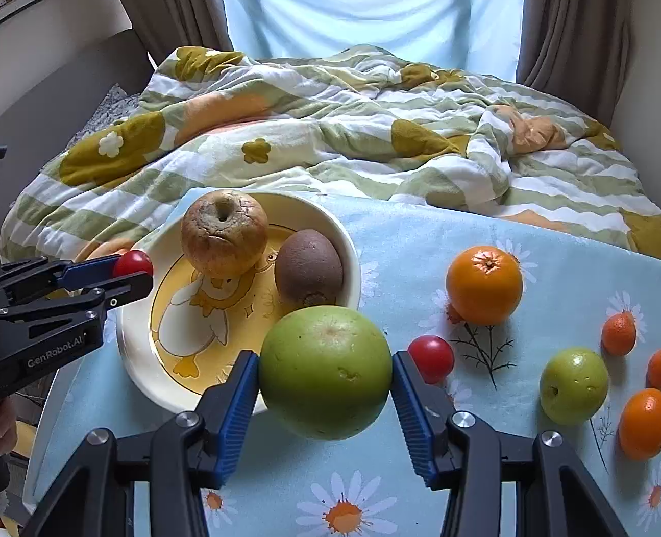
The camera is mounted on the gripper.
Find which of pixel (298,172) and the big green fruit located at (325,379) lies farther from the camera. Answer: pixel (298,172)
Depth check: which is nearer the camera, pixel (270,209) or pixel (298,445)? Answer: pixel (298,445)
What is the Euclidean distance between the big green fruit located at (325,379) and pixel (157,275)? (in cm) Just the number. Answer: 22.9
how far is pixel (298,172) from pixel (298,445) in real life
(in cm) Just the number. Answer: 55.0
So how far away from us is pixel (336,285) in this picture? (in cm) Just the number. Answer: 21.7
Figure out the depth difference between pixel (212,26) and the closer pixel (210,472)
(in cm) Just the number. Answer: 94.3
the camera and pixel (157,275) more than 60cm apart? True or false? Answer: false
